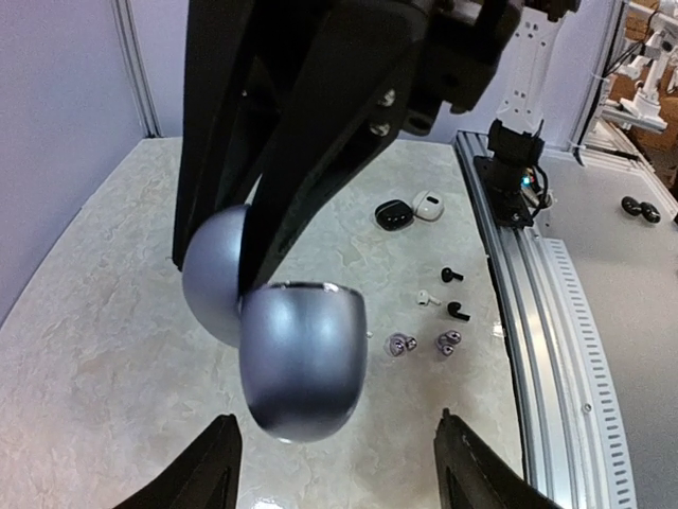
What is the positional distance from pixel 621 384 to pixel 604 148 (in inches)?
27.61

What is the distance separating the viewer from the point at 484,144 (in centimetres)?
70.9

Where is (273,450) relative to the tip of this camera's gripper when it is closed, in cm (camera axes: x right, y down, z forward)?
(-6.0, 13.8, 21.2)

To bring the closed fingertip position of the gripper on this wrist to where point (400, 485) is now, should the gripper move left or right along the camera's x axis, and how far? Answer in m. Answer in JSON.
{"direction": "right", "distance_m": 0.059}

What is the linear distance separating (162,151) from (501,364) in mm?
735

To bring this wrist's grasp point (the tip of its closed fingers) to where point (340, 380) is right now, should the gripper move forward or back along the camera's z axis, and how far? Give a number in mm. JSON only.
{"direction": "back", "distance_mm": 27}

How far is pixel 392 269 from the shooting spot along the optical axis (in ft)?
1.521

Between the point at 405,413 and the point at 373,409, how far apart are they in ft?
0.105

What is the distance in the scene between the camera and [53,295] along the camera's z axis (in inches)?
16.68

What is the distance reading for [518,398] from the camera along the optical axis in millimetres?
337

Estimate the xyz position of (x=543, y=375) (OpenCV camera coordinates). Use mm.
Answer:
(237, 144, 348)

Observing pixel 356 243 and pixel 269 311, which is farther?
pixel 356 243

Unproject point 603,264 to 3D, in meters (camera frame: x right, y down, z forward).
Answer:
(0.425, 0.023, 0.467)

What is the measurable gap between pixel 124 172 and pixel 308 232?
441 millimetres

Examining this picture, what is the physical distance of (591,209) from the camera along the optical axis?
22.15 inches

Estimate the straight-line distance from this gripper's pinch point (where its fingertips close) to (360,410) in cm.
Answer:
26.5

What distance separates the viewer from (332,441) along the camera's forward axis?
31.2 cm

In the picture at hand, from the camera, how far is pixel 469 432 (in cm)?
8.0

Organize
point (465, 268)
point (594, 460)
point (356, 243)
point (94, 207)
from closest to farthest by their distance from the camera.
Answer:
1. point (594, 460)
2. point (465, 268)
3. point (356, 243)
4. point (94, 207)

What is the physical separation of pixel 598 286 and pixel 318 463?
451mm

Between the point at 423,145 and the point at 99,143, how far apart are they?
2.200 ft

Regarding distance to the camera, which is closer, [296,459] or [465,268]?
[296,459]

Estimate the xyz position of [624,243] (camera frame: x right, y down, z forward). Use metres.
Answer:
(0.512, -0.012, 0.501)

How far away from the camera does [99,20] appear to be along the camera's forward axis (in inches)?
20.66

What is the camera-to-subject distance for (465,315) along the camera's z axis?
405 millimetres

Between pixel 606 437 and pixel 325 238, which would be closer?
pixel 606 437

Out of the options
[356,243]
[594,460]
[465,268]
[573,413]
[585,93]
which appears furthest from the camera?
[585,93]
